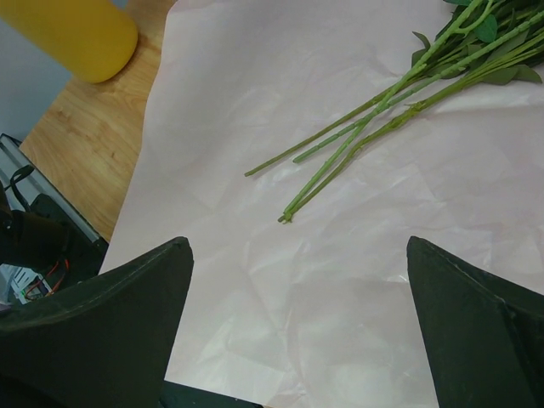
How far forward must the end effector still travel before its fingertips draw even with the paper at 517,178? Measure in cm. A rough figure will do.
12
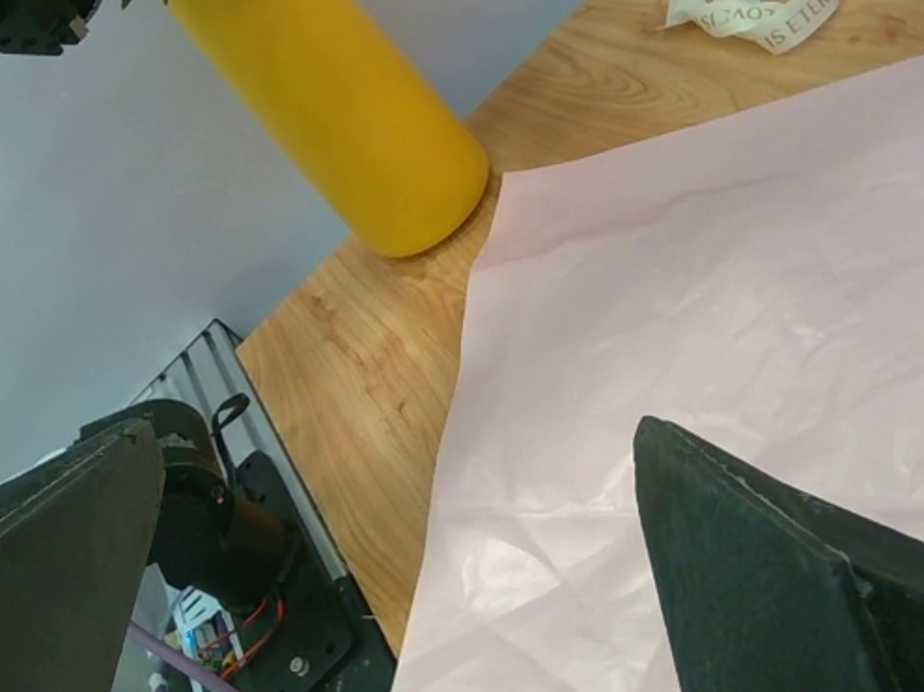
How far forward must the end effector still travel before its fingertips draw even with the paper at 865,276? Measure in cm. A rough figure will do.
20
